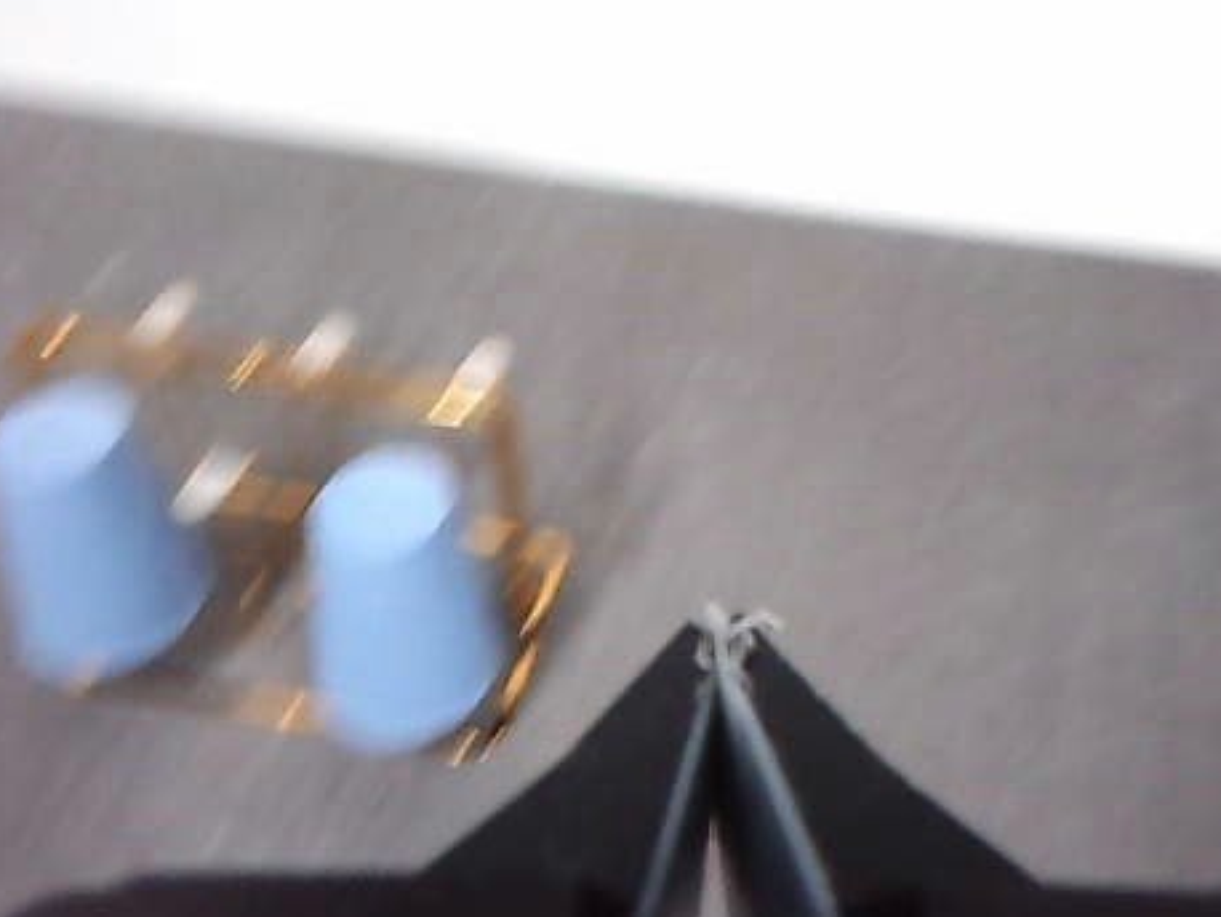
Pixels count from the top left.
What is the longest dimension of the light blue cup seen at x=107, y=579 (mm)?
It comes to about 128 mm.
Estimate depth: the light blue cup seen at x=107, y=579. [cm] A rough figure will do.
About 52 cm.
